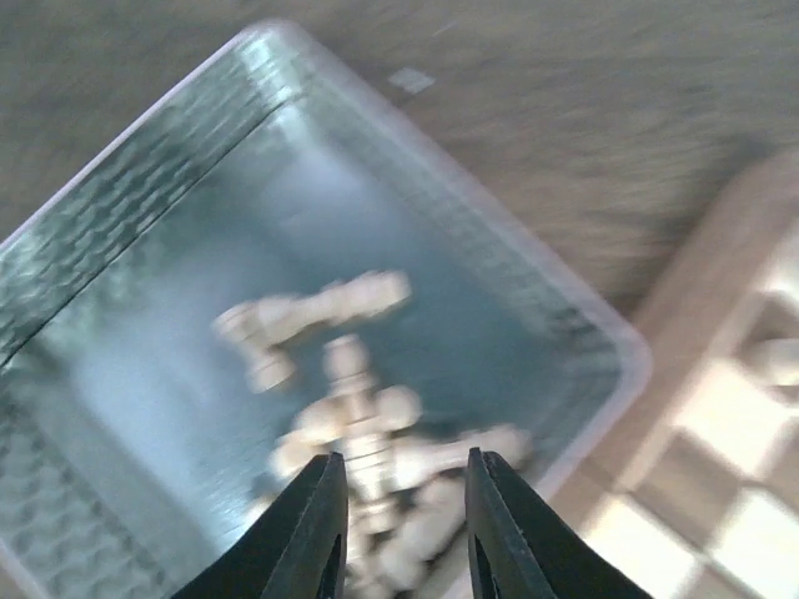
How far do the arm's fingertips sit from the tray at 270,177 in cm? 15.2 centimeters
